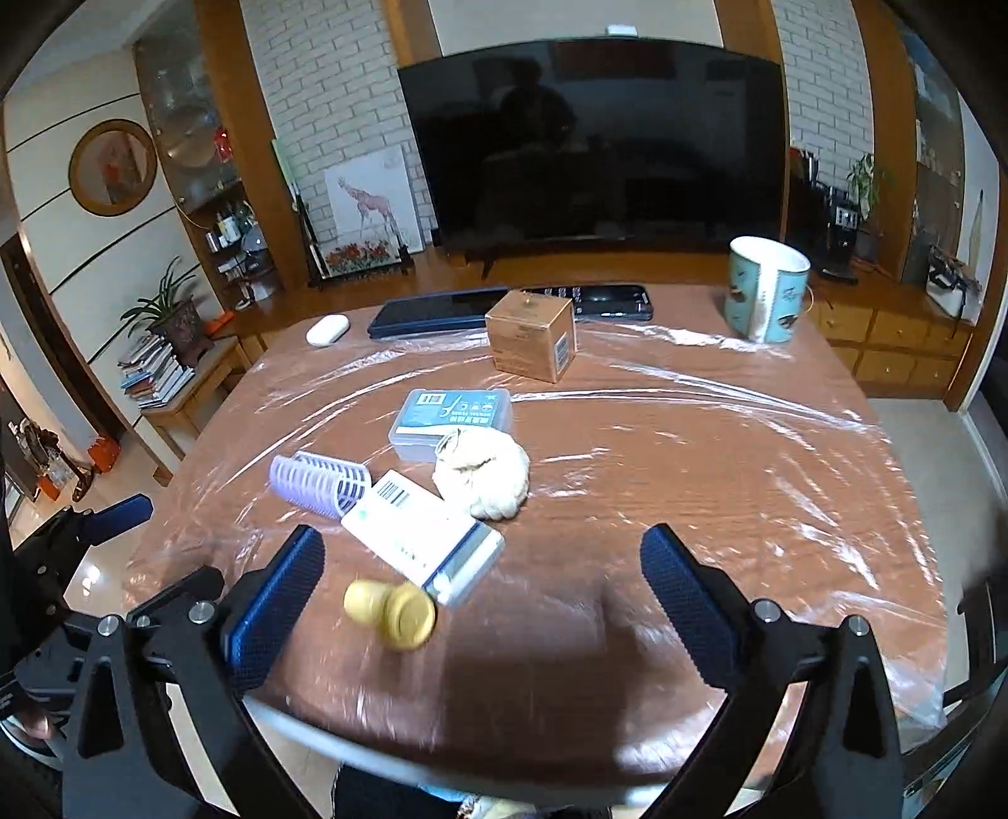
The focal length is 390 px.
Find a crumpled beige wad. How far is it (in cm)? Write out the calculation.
Pixel: (484, 472)
Edges: (435, 468), (529, 477)
Size in pixels = √((529 − 435)² + (477 − 468)²) = 94 px
True size ≈ 5.5 cm
Distance from the camera = focal length × true size / size in pixels = 390 × 5.5 / 94 = 22.8 cm
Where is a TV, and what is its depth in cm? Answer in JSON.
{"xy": [591, 143], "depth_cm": 91.9}
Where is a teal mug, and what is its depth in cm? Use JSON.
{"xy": [766, 290], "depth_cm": 26.0}
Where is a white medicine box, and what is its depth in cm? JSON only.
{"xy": [423, 535], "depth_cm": 21.1}
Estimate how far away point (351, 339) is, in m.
0.42
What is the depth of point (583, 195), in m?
1.04
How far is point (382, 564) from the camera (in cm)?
21.9
